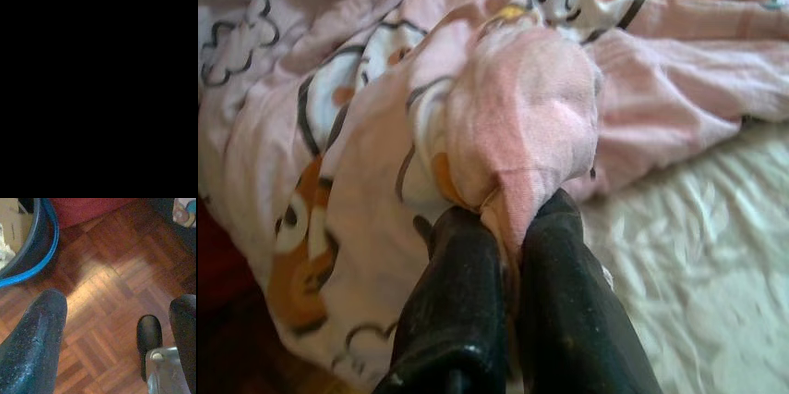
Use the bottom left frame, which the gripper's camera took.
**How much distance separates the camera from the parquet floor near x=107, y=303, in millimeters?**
663 mm or so.

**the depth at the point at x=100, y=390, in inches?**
Close to 26 in.

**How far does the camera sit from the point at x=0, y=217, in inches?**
That's 22 in.

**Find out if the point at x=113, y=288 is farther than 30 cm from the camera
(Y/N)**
Y

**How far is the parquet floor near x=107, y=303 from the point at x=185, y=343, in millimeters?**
It comes to 576 mm.

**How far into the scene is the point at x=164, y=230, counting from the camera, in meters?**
It's 0.66 m away.

